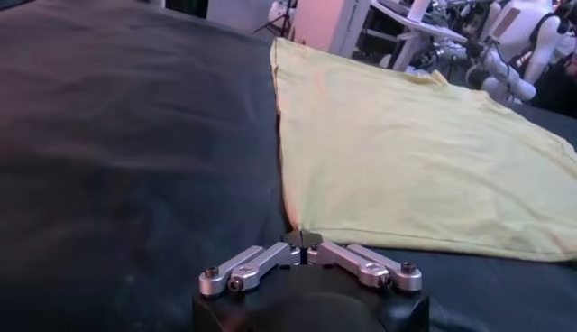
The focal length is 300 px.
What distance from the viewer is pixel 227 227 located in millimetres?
221

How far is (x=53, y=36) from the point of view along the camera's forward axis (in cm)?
37.1

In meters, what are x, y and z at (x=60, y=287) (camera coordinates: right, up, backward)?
(-0.124, -0.065, -0.160)

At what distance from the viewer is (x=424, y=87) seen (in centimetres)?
60.5

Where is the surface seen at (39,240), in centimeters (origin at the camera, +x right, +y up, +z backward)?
(-14.9, -4.4, -17.6)

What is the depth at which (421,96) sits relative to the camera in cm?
55.6

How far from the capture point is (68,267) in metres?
0.169

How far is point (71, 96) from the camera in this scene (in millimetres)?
290

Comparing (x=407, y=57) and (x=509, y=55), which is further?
(x=509, y=55)

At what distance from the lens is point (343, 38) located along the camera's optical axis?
1.214m

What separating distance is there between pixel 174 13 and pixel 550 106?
10.978ft

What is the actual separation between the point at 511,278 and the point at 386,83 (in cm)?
39.7

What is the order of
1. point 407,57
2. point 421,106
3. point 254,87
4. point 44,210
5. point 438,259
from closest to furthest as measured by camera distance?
point 44,210
point 438,259
point 254,87
point 421,106
point 407,57

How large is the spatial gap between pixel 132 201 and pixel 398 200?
23.8 cm

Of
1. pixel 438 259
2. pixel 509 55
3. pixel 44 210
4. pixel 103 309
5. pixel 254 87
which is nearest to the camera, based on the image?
pixel 103 309

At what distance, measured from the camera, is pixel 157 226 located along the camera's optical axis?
0.675ft

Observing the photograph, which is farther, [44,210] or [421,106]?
[421,106]

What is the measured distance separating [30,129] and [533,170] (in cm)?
61.9

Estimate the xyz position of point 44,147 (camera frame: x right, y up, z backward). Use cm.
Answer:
(-19.3, 1.5, -23.2)

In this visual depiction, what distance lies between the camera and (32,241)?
17.5 cm

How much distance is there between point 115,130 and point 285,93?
0.227 meters

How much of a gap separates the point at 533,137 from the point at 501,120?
60 mm
